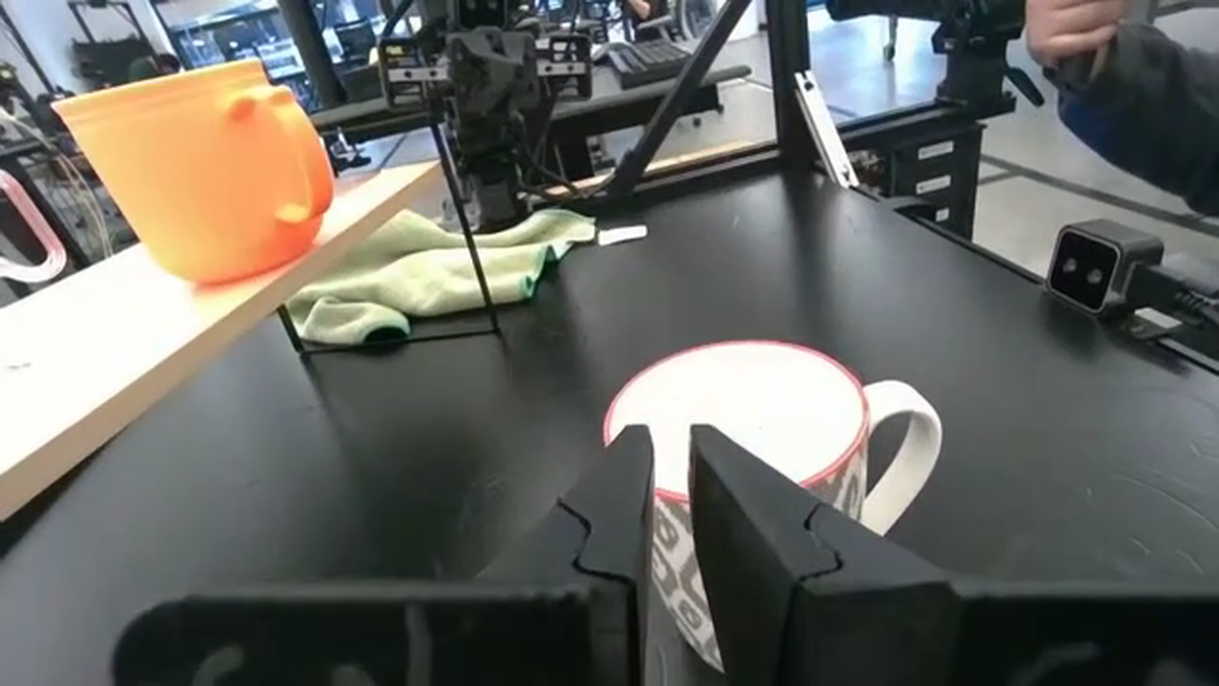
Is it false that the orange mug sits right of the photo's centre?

yes

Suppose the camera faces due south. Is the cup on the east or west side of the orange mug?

west

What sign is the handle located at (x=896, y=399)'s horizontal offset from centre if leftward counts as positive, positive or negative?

negative

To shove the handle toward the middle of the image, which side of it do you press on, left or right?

right

